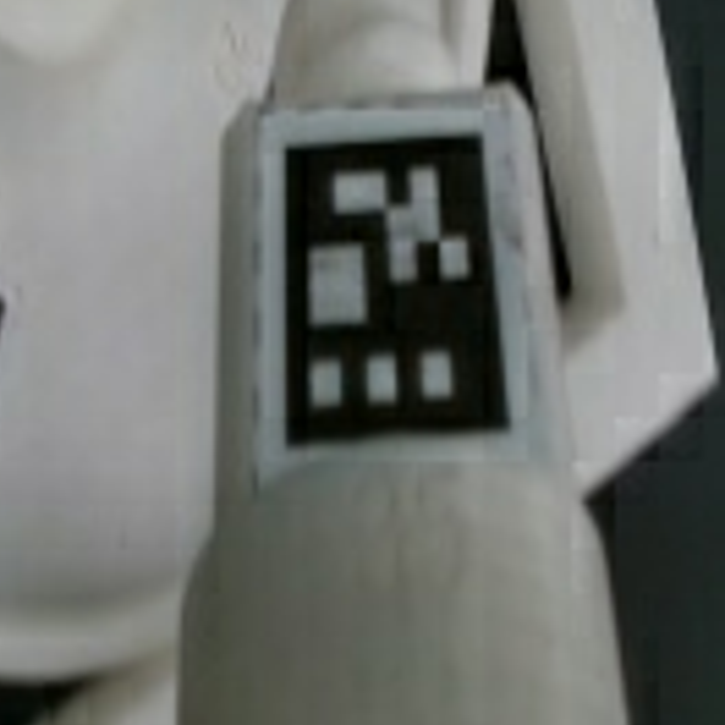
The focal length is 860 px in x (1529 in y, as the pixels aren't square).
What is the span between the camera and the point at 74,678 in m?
0.21

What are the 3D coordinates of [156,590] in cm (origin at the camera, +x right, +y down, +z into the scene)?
(-5.0, 3.1, 20.8)

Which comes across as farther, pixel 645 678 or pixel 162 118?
pixel 645 678

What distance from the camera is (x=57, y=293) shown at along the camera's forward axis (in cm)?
20.7

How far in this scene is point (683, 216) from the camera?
214 mm

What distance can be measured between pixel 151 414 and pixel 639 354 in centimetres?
12.0

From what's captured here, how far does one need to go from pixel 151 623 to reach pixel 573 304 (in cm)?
11.9

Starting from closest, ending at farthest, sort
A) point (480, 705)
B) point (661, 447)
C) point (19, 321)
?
point (480, 705) < point (19, 321) < point (661, 447)

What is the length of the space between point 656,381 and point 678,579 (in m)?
0.05

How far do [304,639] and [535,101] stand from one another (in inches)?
6.85

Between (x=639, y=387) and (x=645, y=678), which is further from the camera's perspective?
(x=645, y=678)

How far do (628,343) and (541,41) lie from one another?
0.05 m

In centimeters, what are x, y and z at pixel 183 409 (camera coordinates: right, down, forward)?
(-4.4, 0.7, 21.4)

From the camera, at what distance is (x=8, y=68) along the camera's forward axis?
0.662 ft

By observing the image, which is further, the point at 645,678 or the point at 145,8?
the point at 645,678

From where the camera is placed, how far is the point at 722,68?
24.6cm

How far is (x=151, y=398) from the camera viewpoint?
212 millimetres

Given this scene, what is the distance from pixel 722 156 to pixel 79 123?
0.17 meters

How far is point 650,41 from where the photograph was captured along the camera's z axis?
0.21 meters

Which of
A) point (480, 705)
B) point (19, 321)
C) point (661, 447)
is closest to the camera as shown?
point (480, 705)

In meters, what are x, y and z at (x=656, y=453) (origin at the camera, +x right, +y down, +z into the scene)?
(0.084, 0.015, 0.248)

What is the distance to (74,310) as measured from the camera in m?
0.21

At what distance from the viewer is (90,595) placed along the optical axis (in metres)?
0.21
